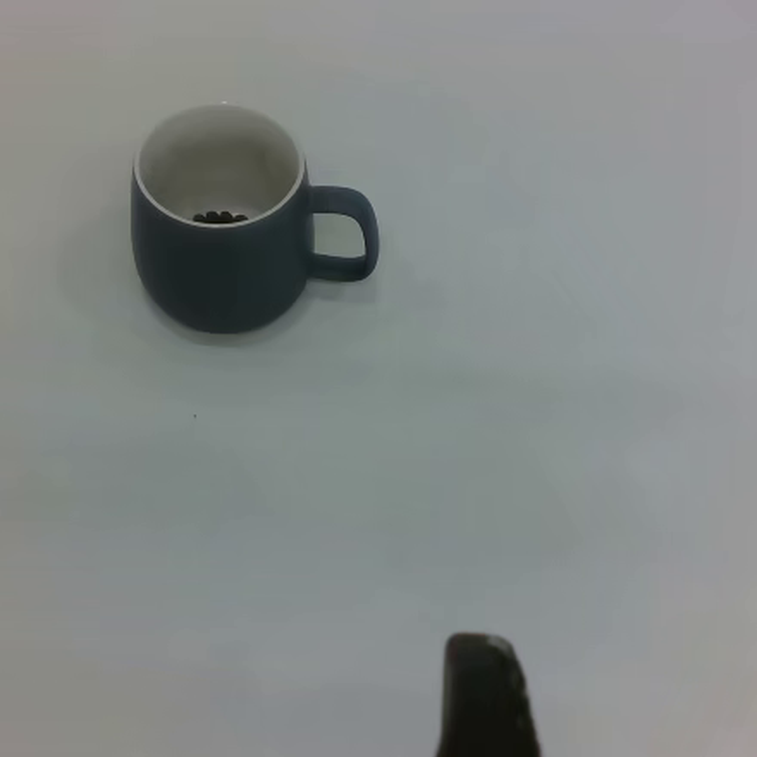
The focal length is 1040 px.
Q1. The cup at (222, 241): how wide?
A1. 103 millimeters

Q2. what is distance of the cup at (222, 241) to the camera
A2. 499 millimeters

